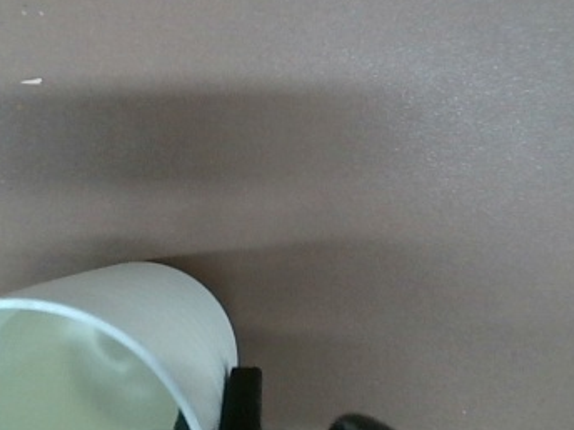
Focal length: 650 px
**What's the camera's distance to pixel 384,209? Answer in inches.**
7.5in

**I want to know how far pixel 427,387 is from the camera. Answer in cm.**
19.7cm

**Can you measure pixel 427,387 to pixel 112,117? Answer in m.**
0.124m

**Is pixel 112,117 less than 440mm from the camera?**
yes

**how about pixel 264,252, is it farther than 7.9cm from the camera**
yes

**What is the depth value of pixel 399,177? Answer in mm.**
189mm

